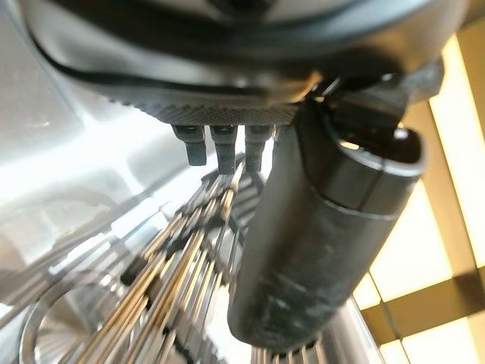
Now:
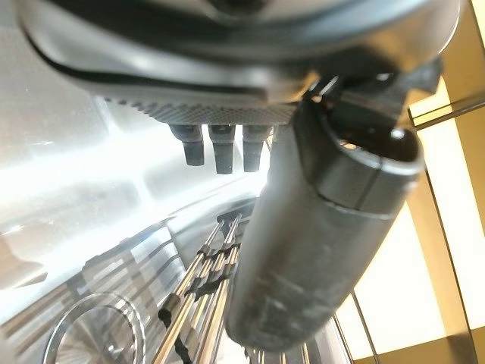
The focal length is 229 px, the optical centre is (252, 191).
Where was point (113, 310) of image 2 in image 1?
[98, 288]
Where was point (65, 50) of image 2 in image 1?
on the gripper
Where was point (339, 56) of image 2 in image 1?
on the gripper
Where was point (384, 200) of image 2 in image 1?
on the gripper
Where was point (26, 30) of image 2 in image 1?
on the gripper
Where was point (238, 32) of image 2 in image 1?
on the gripper
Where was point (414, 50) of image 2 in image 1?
on the gripper
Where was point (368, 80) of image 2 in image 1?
on the gripper
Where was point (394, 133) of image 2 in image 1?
on the gripper
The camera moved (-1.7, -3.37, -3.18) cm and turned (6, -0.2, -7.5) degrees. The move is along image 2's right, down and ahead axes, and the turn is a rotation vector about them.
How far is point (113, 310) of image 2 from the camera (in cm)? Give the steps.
In image 1: (98, 288)
Lens distortion: small
Without the rotation = (98, 288) rotated by (-6, 0.2, 7.5) degrees = (79, 295)
Shift in x = 79 - 113 = -34 px
Pixels from centre = 79 - 252 = -173 px
Depth = (focal length * move right - pixels from centre * move ahead) / shift = (229 * (-1.7) - (-173) * (-3.18)) / (-34) = (-389.3 - 550.14) / (-34) = -939.44 / (-34) = 27.6 cm
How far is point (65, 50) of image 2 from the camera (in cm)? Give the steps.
In image 1: it moves with the camera, so can't triangulate
Depth ~ 4.9 cm
